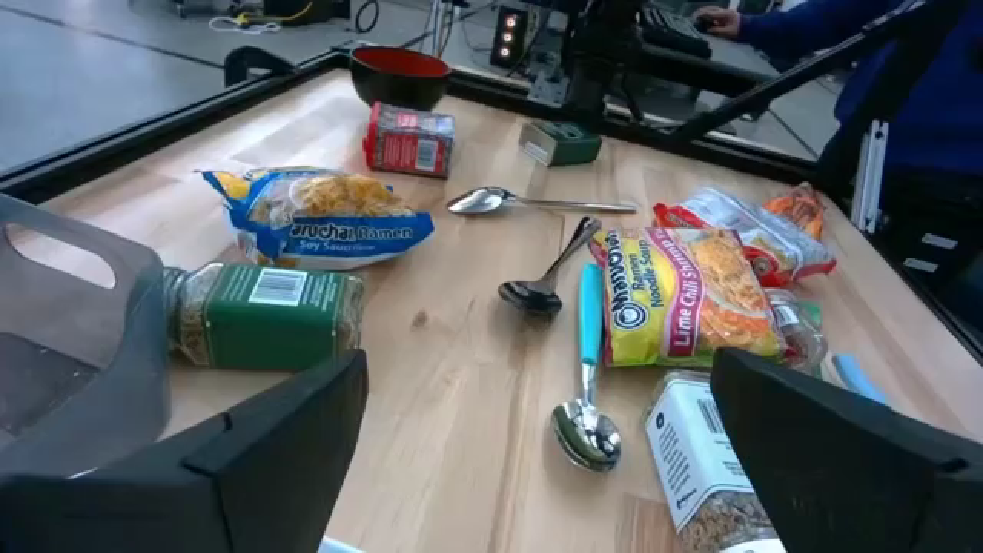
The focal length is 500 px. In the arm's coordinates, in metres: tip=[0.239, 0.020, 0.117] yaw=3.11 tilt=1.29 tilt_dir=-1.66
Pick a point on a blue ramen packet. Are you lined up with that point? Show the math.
Blue ramen packet: pixel (318, 220)
Spot straight below the gripper: below the image
Offset right in the image ≈ -0.106 m
Offset up in the image ≈ 0.202 m
Image right, in the arm's axes = (cos(yaw), sin(yaw)) = (cos(3.11), sin(3.11)) = (-1.000, 0.032)
Image up, in the arm's axes = (-sin(yaw), cos(yaw)) = (-0.032, -1.000)
Move = offset right × image right + offset up × image up = -0.106 × (-1.000, 0.032) + 0.202 × (-0.032, -1.000) = (0.100, -0.205) m
Goal = tip + move = (0.239, 0.020) + (0.100, -0.205) = (0.339, -0.185) m
Distance to move = √(0.100² + (-0.205)²) = 0.228 m
Lined up (within 0.02 m)? 0.228 ≥ 0.02, so no
